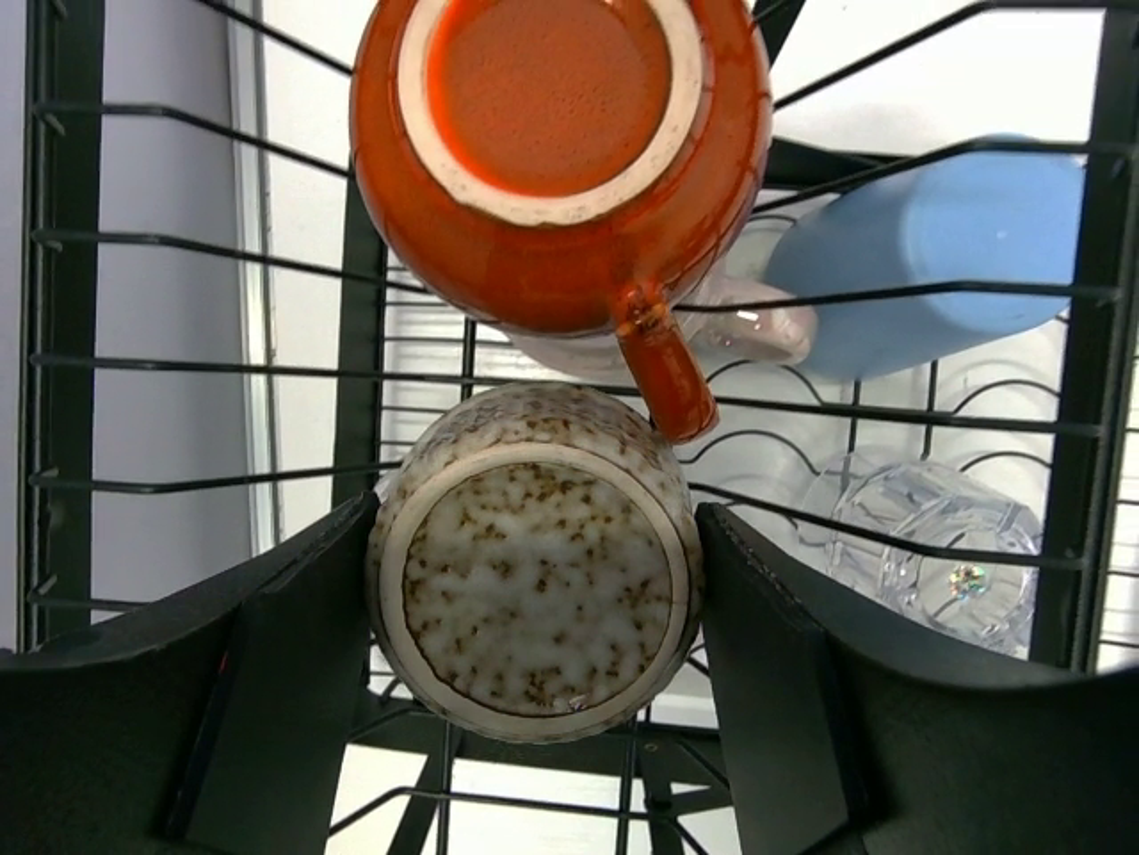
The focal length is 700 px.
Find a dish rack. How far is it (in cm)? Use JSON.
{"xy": [54, 357], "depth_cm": 13.4}
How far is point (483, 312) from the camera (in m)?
0.14
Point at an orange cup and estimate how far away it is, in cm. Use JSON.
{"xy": [554, 161], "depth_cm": 11.6}
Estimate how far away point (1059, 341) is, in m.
0.34
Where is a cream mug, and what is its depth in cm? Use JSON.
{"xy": [536, 590], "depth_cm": 12.7}
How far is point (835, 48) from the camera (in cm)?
35.3
